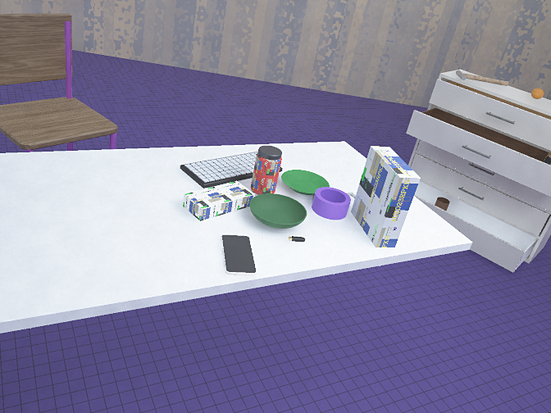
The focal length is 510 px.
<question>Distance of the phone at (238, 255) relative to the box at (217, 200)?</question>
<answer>Roughly 0.20 m</answer>
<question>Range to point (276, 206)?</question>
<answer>Roughly 1.42 m</answer>
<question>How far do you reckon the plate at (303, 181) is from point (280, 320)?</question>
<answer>Roughly 0.72 m</answer>
